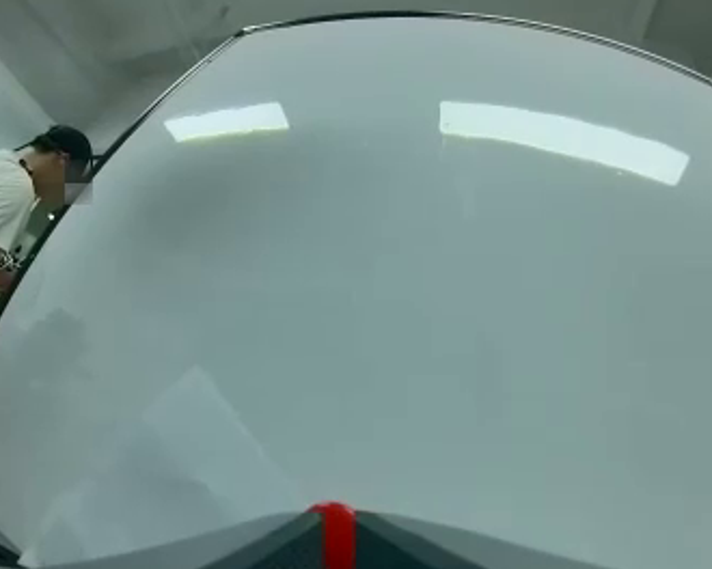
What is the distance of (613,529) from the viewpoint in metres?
0.082

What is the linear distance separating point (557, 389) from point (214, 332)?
6.39 inches

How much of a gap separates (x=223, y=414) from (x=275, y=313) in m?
0.055

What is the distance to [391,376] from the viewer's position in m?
0.131

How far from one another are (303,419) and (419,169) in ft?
0.517

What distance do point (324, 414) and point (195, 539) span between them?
85mm

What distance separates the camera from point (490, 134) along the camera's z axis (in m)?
0.209

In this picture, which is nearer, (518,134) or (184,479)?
(184,479)

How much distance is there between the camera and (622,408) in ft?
0.350

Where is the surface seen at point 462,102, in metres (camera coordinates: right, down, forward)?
(0.079, -0.139, 0.235)

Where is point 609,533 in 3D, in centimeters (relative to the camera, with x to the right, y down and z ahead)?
(9.8, 8.6, 8.1)

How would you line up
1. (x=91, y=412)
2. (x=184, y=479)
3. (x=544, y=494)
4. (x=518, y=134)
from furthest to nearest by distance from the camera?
(x=518, y=134) > (x=91, y=412) > (x=184, y=479) > (x=544, y=494)

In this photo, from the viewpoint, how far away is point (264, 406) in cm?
13.2

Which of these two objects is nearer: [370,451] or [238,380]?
[370,451]

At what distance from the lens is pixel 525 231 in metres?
0.162

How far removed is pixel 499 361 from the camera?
12.7 cm

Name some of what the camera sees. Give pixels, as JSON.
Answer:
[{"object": "red magnet", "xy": [335, 542]}]

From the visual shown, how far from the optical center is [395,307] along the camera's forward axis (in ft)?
0.489
